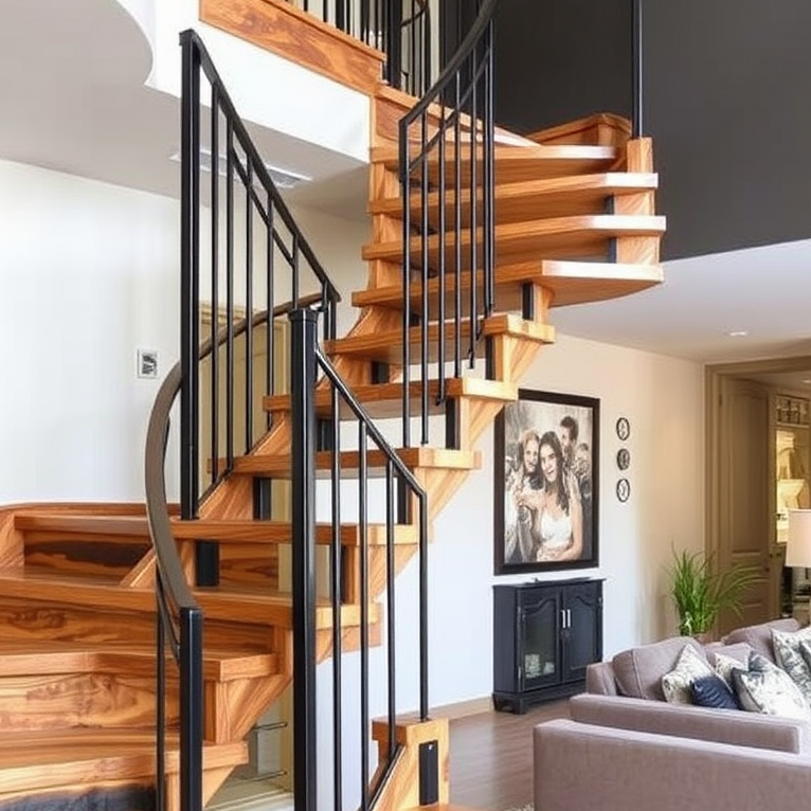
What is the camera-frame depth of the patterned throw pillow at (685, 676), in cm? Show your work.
Edges: (702, 648), (669, 703)
Real size parallel to the image plane: about 25.1 cm
Size in pixels = sqrt((702 - 669)^2 + (703 - 648)^2) = 64 px
Focal length: about 1160 px
Distance = focal length * real size / size in pixels = 1160 * 25.1 / 64 = 454.9 cm
